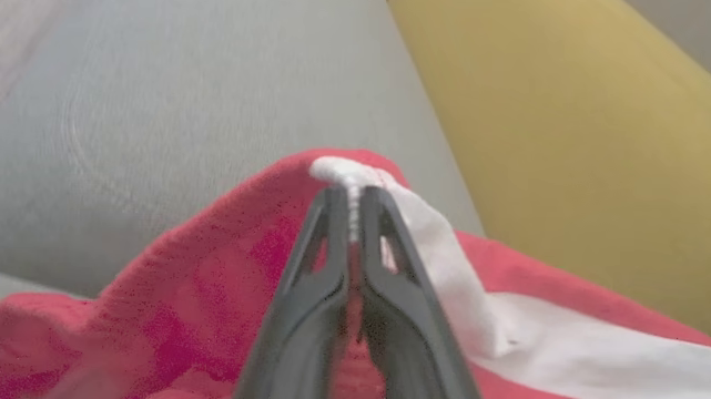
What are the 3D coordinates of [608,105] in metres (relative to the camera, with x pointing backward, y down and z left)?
(-0.726, -0.127, -0.341)

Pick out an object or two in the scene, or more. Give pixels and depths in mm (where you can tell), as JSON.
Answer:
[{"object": "red garment", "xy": [173, 321]}, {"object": "grey sofa seat", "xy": [217, 22], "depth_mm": 576}]

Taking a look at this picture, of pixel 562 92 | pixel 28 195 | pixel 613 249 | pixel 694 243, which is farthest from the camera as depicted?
pixel 562 92

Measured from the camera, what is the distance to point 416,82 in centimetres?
93.8

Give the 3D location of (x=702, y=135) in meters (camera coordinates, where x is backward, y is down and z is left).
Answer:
(-0.627, -0.075, -0.406)

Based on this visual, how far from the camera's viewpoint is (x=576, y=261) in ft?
2.201

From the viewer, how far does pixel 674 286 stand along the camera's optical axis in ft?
1.888

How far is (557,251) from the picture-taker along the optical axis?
697 millimetres

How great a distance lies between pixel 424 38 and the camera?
1.168 metres

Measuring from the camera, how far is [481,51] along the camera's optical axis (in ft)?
3.247

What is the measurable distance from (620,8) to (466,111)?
0.300m

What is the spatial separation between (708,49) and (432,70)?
0.515m

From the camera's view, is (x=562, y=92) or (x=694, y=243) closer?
(x=694, y=243)

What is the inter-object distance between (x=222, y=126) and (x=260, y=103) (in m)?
0.067

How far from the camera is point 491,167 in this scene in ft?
2.766

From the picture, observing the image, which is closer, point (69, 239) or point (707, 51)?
point (69, 239)

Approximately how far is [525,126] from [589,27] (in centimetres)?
19.0

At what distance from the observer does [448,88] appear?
1.025m
